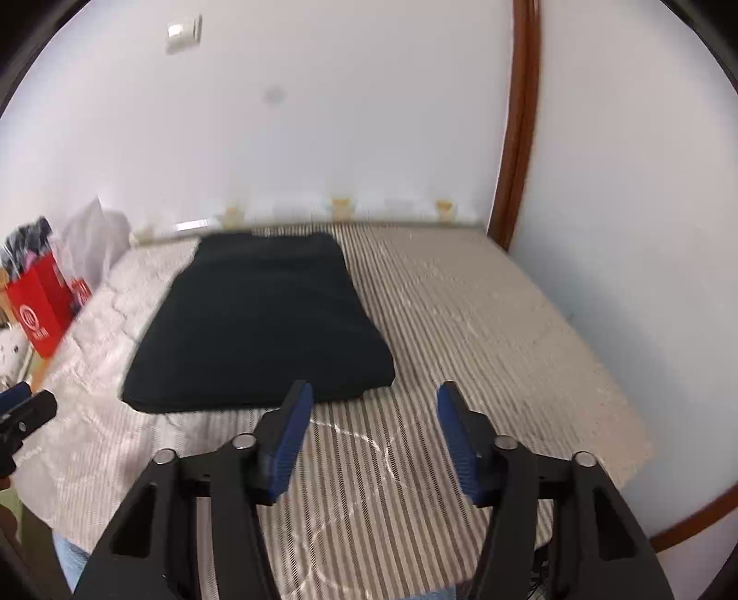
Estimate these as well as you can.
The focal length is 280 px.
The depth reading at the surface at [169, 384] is 20.9cm.
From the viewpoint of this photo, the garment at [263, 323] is 26.2cm away.
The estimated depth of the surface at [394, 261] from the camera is 49.0cm.
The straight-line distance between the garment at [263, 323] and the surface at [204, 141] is 53.7cm.
